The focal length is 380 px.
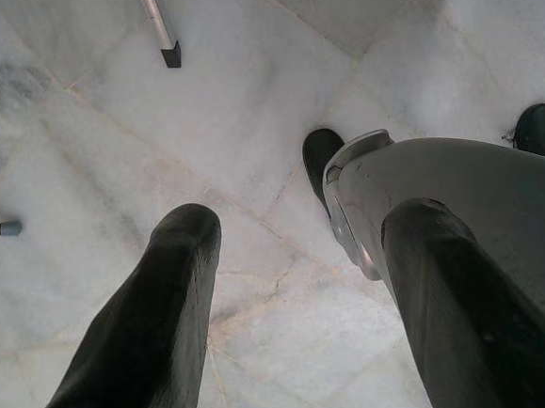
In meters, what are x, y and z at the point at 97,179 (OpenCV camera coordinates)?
(-0.283, -0.040, 0.620)

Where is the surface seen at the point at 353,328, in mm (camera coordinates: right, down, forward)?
(137, 210, 636)

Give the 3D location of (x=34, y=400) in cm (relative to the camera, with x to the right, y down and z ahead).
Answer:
(-45.2, 37.4, 72.0)

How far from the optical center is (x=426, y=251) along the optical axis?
0.078 metres

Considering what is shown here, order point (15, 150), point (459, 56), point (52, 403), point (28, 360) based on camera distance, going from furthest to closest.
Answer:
point (28, 360)
point (15, 150)
point (459, 56)
point (52, 403)

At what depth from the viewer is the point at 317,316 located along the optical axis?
0.637 metres

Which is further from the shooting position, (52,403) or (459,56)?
(459,56)

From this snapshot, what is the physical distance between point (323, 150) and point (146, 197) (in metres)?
0.293

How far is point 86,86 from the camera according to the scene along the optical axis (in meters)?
0.590

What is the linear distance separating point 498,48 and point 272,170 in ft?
1.212

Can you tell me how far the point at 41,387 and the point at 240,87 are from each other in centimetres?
66.2

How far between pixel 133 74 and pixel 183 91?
3.17 inches

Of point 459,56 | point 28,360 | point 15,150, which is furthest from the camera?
point 28,360

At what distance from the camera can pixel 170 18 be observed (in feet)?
1.840

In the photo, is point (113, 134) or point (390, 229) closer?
point (390, 229)

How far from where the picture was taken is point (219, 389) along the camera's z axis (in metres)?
0.678

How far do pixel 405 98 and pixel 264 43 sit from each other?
0.222m

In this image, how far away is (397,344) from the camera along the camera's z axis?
63.6cm

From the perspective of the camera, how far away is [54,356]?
69.8cm

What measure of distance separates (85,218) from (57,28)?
0.972 ft

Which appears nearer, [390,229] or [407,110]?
[390,229]

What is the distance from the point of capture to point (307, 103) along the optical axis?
0.574 m

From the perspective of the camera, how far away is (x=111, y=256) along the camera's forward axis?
646 millimetres
